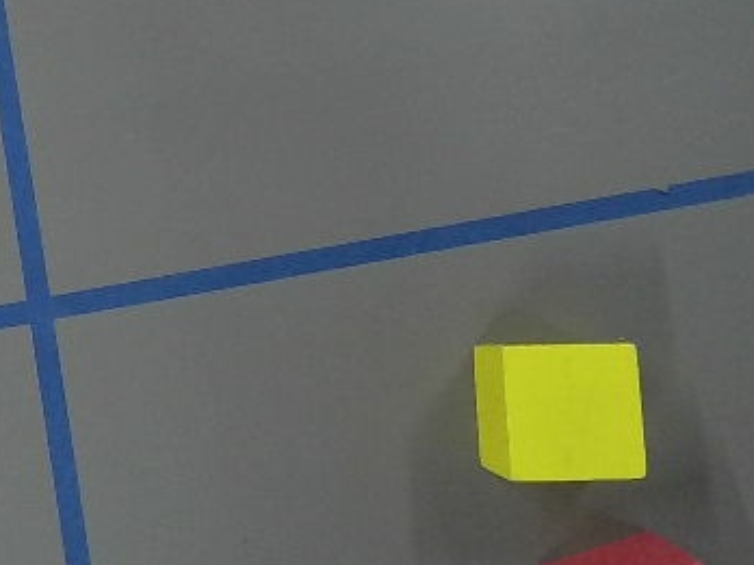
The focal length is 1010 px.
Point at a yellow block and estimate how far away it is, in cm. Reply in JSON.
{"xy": [560, 412], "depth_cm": 36.6}
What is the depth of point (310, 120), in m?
0.433
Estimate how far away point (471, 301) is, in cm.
42.4
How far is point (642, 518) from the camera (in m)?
0.413
